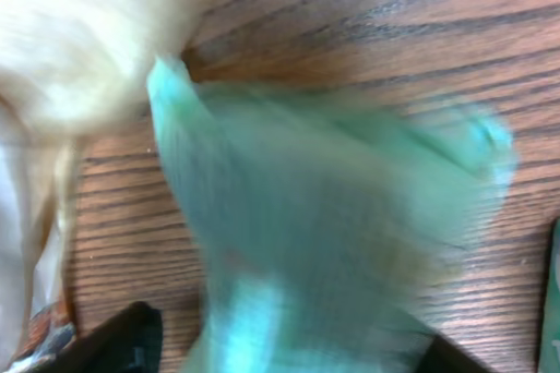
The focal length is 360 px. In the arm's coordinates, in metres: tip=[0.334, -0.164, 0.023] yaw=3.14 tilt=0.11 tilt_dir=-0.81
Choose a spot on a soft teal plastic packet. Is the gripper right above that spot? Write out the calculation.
Soft teal plastic packet: pixel (322, 218)
Going straight down, the gripper lands at: (272, 268)
Offset right in the picture ≈ 0.015 m
Offset up in the picture ≈ 0.019 m
Picture right, in the arm's axes = (cos(yaw), sin(yaw)) = (cos(3.14), sin(3.14)) = (-1.000, 0.002)
Picture up, in the arm's axes = (-sin(yaw), cos(yaw)) = (-0.002, -1.000)
Move = offset right × picture right + offset up × picture up = 0.015 × (-1.000, 0.002) + 0.019 × (-0.002, -1.000) = (-0.015, -0.019) m
New position = tip + move = (0.334, -0.164) + (-0.015, -0.019) = (0.319, -0.183) m
Distance to move = √((-0.015)² + (-0.019)²) = 0.024 m
Lined up (within 0.02 m)? 0.024 ≥ 0.02, so no
